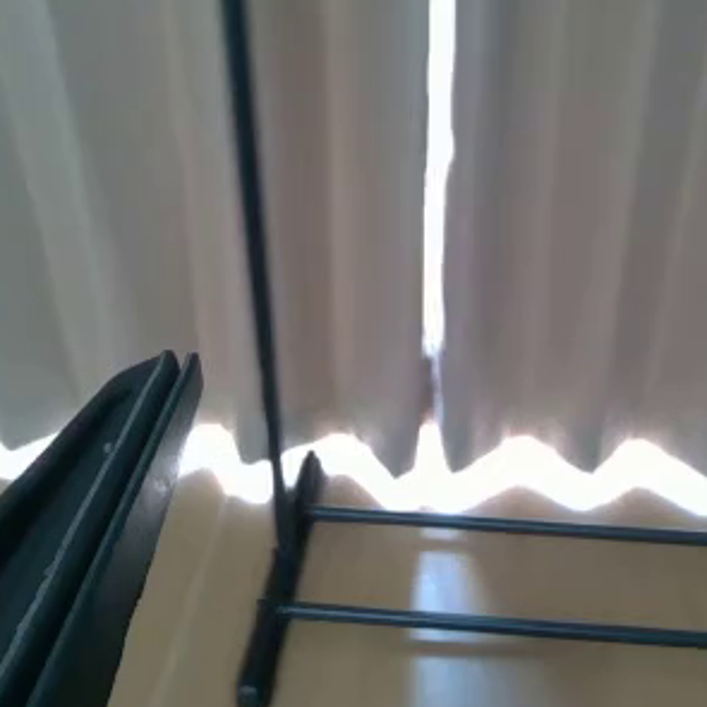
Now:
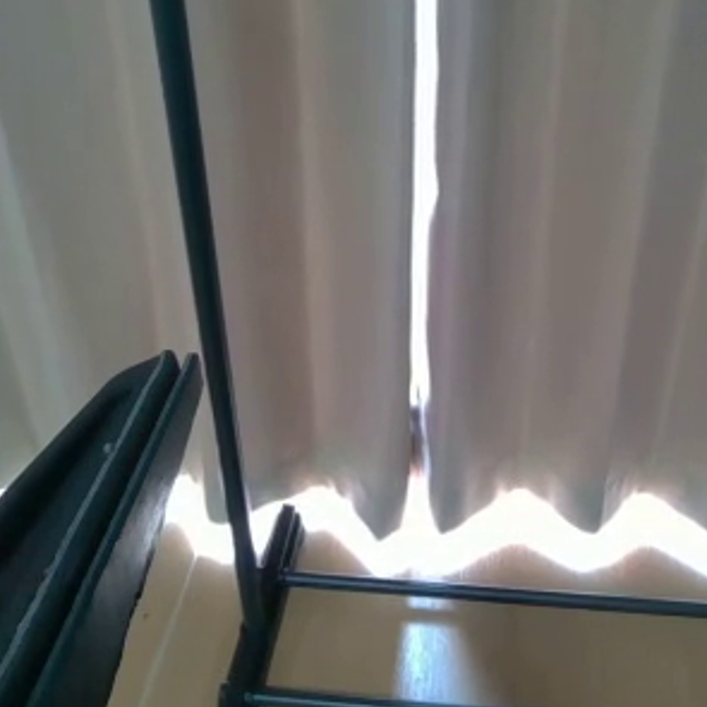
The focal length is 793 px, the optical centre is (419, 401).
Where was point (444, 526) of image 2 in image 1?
[455, 466]
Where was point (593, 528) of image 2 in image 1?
[590, 468]
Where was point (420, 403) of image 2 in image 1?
[434, 357]
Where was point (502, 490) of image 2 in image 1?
[507, 434]
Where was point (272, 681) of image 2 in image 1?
[302, 597]
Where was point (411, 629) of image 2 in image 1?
[426, 556]
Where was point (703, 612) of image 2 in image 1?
[691, 540]
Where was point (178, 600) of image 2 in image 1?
[214, 530]
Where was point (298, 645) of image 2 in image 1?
[324, 569]
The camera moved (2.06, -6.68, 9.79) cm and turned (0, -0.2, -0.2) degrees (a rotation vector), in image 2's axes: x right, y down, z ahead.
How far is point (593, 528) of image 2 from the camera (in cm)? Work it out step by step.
Same point in image 1: (590, 468)
Lens distortion: small
Without the rotation = (590, 468) rotated by (0, 0.2, 0.2) degrees = (593, 469)
Parallax in y = 469 - 528 = -59 px
Pixels from centre = 469 - 401 = 68 px
Depth = (focal length · move down - pixels from centre · move ahead) / parallax = (793 · (-6.68) - 68 · 9.79) / (-59) = (-5297.24 - 665.72) / (-59) = -5962.96 / (-59) = 101.1 cm
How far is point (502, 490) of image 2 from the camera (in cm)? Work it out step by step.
Same point in image 1: (507, 434)
Lens distortion: small
Without the rotation = (507, 434) rotated by (0, 0.2, 0.2) degrees = (510, 434)
Parallax in y = 434 - 490 = -56 px
Pixels from centre = 434 - 401 = 33 px
Depth = (focal length · move down - pixels from centre · move ahead) / parallax = (793 · (-6.68) - 33 · 9.79) / (-56) = (-5297.24 - 323.07) / (-56) = -5620.31 / (-56) = 100.4 cm
